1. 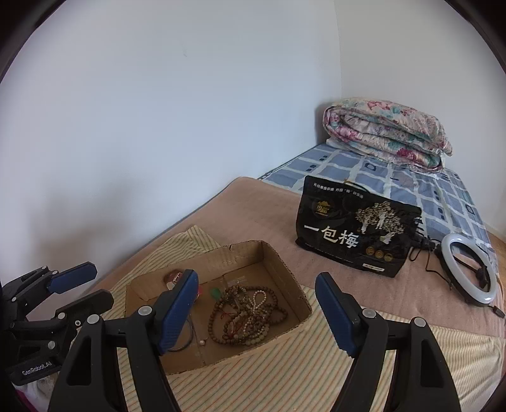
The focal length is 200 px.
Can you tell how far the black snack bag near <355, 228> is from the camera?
32.6 cm.

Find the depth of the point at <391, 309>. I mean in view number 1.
25.7 cm.

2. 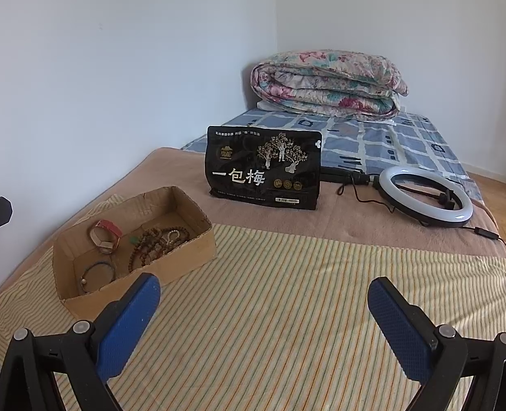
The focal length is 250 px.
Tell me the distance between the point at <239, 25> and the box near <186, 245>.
110.9 cm.

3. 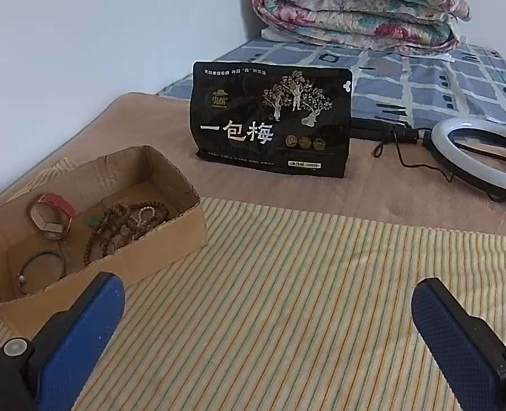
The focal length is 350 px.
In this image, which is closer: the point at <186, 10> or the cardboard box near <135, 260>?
The cardboard box near <135, 260>.

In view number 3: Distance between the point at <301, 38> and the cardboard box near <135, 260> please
103.4 cm.

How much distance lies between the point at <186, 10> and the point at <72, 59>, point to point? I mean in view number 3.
40.6 cm.

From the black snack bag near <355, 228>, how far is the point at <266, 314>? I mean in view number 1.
21.7 cm.

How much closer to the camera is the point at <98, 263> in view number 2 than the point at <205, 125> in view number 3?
13.4 cm.

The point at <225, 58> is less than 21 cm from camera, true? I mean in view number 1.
Nope.

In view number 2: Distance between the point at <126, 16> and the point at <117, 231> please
57.2 cm.

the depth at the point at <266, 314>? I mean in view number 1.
27.4 cm.

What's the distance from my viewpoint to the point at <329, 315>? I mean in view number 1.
8.7 cm.

